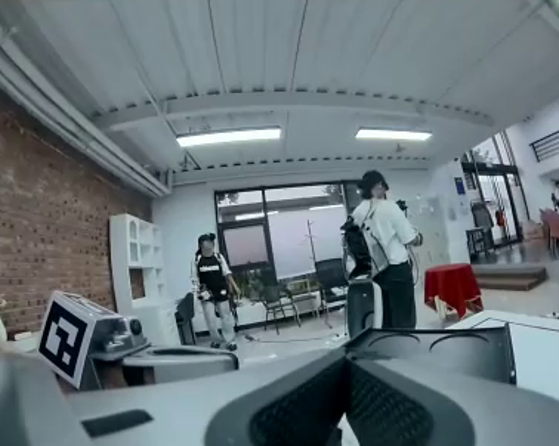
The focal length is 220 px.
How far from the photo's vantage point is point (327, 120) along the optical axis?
9.974 ft

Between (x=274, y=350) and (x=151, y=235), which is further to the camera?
(x=151, y=235)

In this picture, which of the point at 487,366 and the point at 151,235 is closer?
the point at 487,366

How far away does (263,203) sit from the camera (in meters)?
4.57

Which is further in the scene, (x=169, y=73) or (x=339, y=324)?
(x=339, y=324)

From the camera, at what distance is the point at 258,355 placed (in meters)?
2.70

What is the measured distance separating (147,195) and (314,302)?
358.6 centimetres

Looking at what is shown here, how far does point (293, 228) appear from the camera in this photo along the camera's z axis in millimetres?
4473

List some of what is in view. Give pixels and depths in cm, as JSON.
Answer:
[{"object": "box", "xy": [471, 355], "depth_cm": 17.6}]

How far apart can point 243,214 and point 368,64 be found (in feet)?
11.07

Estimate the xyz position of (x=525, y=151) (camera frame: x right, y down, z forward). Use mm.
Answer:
(5174, -1737, 2877)

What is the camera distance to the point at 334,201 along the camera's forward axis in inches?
179.07

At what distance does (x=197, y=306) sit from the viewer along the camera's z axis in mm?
3870

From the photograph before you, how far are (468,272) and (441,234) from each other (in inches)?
99.28

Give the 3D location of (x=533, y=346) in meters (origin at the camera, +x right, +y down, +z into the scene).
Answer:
(0.419, 0.218, 0.190)

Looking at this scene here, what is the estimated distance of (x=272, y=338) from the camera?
10.317ft

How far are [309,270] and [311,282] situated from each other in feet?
1.11

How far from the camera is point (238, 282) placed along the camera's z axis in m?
4.31
